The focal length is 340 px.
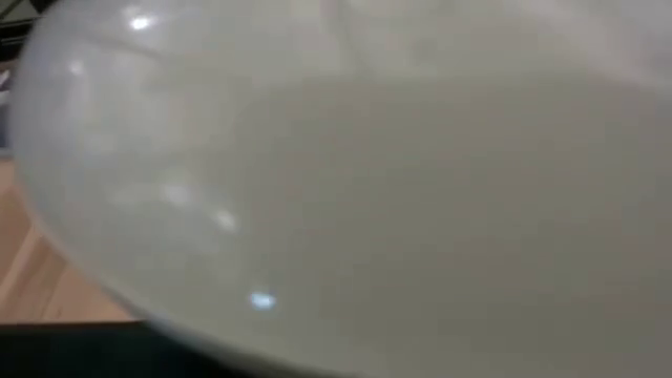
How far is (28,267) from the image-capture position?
0.745 feet

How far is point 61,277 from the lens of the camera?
8.70 inches

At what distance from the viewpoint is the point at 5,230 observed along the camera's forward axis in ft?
0.809

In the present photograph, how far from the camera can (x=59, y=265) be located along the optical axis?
8.91 inches

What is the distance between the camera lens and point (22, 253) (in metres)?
0.234

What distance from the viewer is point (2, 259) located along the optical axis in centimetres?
23.3

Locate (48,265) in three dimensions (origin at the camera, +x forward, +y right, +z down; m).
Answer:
(0.227, -0.195, 0.050)

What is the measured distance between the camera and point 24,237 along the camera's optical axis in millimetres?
242

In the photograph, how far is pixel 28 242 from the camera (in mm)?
239

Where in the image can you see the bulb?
(347, 180)
